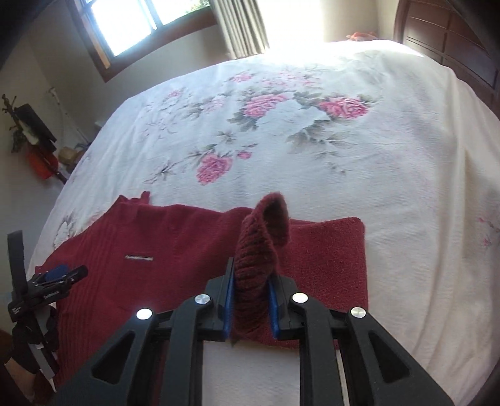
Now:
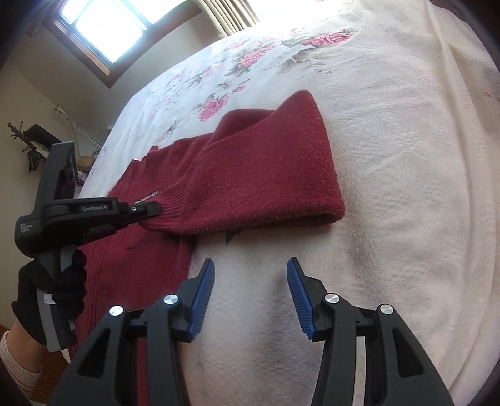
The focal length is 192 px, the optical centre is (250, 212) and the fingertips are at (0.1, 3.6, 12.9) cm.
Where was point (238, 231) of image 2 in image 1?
[242, 338]
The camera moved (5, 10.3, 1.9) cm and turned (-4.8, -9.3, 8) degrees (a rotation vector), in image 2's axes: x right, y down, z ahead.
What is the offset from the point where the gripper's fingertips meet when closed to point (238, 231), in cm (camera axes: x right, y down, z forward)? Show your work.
Same point in image 1: (242, 338)
Lens distortion: too large to triangulate
Estimated depth ≈ 16.5 cm
Right of the camera = (x − centre x) × depth / focal length = (238 − 250) × 16.5 / 192 = -1.0 cm
Down from the camera = (y − centre y) × depth / focal length = (231 − 212) × 16.5 / 192 = 1.6 cm
From the fingertips = (right, down, depth) − fingertips = (-1.0, 1.6, 16.5) − (0.1, 3.6, 12.9) = (-1.1, -2.0, 3.6) cm
Would closing now pinch that exact spot? no
